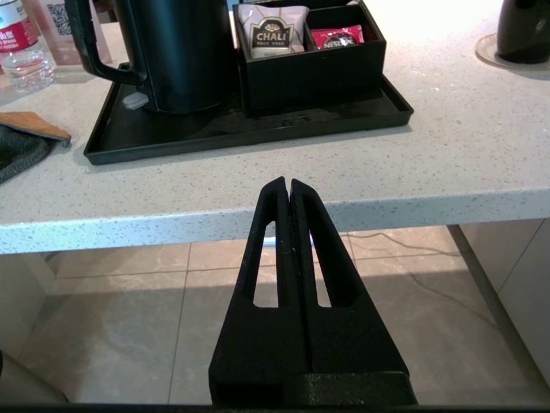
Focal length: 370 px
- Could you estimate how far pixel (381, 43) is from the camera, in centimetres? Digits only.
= 43.8
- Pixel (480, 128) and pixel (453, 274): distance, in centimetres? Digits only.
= 104.1
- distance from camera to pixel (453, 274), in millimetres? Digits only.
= 1325
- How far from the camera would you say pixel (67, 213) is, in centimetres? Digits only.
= 35.1
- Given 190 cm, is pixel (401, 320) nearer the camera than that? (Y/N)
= Y
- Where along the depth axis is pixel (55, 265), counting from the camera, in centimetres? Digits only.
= 145.2
